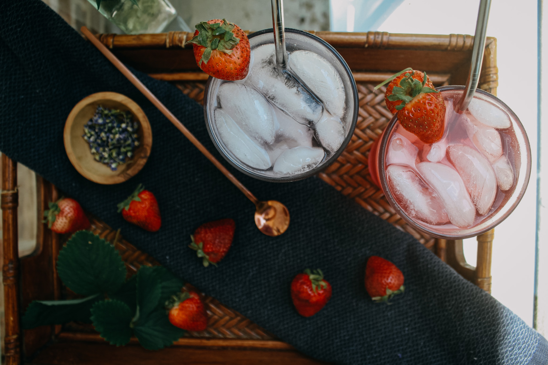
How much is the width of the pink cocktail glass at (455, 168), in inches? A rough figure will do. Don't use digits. Four inches.
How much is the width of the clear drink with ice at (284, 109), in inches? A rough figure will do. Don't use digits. Four inches.
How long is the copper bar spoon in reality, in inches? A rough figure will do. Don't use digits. Eight inches.
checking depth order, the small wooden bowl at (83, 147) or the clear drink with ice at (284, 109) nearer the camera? The clear drink with ice.
